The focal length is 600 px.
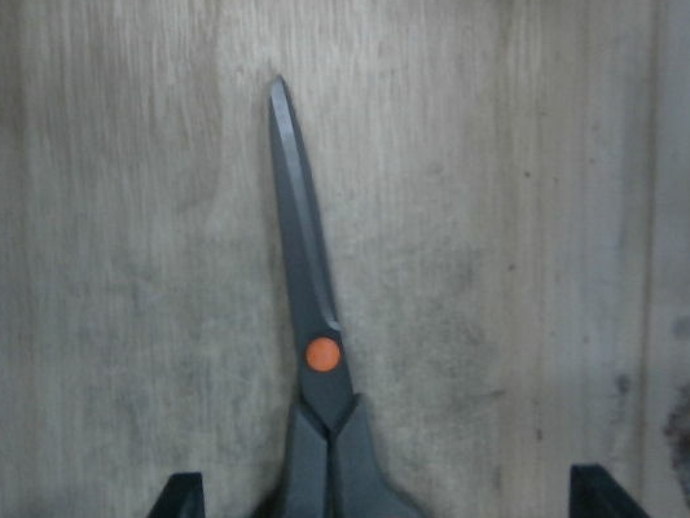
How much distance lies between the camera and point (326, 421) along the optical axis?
0.182 meters

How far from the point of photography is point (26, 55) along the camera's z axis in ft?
0.525

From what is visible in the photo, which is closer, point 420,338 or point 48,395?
point 48,395

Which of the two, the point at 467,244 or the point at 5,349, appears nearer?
the point at 5,349

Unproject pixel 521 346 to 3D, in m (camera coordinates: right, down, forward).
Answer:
(0.058, 0.029, 0.200)

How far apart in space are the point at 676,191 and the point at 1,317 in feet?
0.606

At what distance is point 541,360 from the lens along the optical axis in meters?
0.202

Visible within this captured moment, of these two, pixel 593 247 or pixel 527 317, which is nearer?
pixel 593 247

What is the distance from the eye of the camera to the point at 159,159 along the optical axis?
6.67 inches

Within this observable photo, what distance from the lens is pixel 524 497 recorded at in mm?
206

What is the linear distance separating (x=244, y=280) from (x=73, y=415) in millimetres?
62

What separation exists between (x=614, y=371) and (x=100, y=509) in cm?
15.6

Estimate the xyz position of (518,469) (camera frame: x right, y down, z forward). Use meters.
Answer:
(0.059, 0.071, 0.204)

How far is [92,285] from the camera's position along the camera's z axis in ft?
0.554

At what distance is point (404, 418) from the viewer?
0.194 metres

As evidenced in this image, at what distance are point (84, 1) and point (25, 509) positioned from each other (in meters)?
0.144

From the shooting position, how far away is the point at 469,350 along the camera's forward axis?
0.195 meters

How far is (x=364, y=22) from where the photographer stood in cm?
17.6

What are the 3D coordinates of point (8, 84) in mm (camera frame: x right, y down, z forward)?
(-90, -47, 160)

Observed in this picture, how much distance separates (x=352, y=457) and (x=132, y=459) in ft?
0.215

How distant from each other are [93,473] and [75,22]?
5.00 inches
